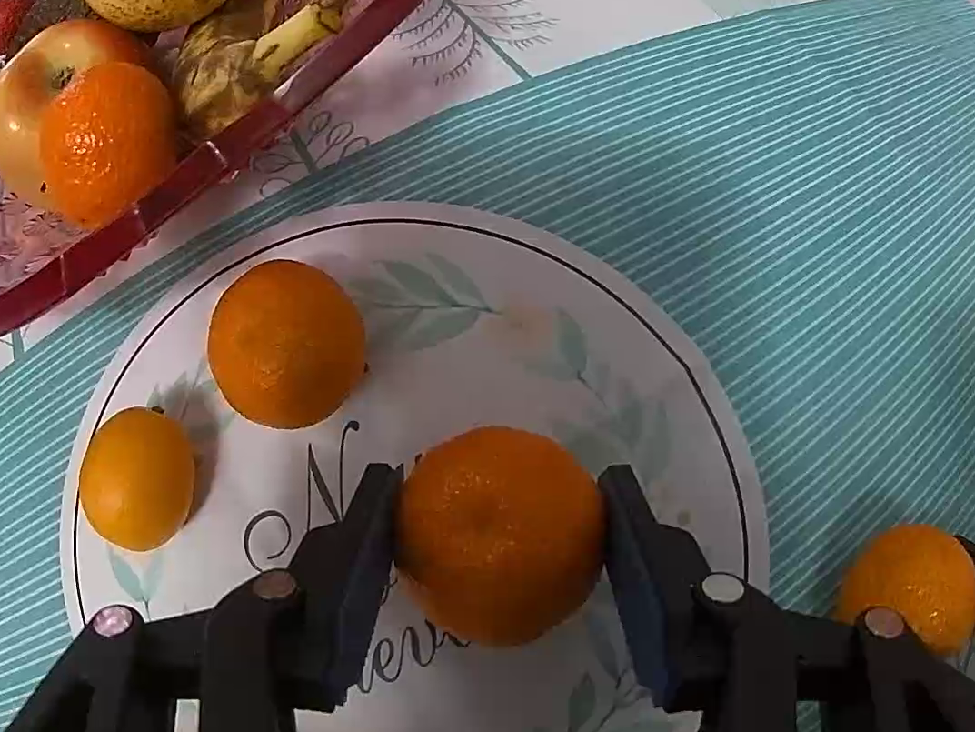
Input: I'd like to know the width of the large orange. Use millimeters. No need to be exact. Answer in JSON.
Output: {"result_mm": 41}
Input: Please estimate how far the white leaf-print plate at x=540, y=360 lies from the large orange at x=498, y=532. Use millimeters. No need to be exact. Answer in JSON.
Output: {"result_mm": 58}
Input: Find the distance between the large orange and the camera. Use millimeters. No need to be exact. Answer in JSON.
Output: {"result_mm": 99}
